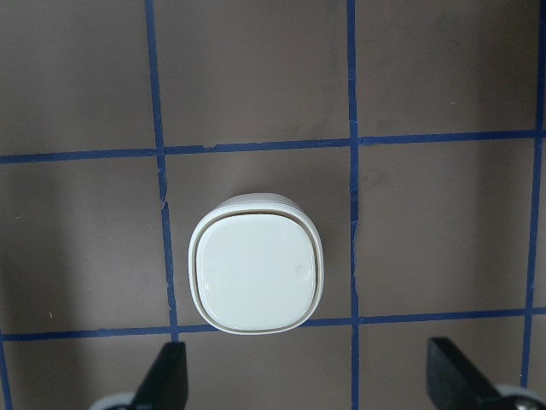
point (430, 137) camera distance: 499 mm
distance camera to point (337, 277): 525 mm
3D distance between point (169, 15) and point (422, 65): 312 mm
3D dist point (337, 277) to point (59, 129): 399 mm
point (478, 202) distance to camera: 512 mm
Euclidean point (55, 353)–point (430, 137): 575 mm
